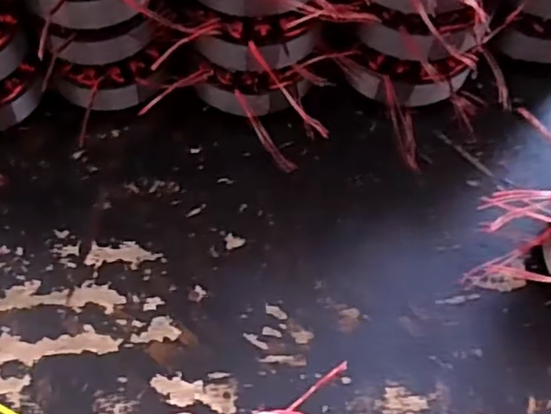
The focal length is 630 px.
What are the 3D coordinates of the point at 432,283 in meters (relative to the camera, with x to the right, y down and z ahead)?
(0.088, 0.046, 0.393)

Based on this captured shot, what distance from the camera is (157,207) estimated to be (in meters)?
0.40

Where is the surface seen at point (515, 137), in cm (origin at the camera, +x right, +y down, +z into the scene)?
(15.2, -4.5, 45.2)

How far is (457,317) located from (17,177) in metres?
0.28

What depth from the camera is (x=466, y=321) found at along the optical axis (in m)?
0.38

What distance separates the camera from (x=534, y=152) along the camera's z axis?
444 mm

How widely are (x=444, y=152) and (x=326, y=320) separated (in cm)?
14.7

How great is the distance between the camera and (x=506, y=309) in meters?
0.39

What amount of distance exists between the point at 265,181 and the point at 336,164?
0.159 ft

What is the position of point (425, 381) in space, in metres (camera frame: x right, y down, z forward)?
(0.078, 0.095, 0.360)

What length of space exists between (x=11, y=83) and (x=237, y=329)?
216 mm

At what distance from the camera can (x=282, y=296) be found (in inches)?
14.75

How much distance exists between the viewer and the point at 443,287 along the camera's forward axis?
0.39 meters

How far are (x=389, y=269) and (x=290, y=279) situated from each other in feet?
0.20

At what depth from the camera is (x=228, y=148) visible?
0.43 m

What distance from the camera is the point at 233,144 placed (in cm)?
42.7

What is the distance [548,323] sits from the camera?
390 mm

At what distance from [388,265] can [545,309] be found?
88 mm
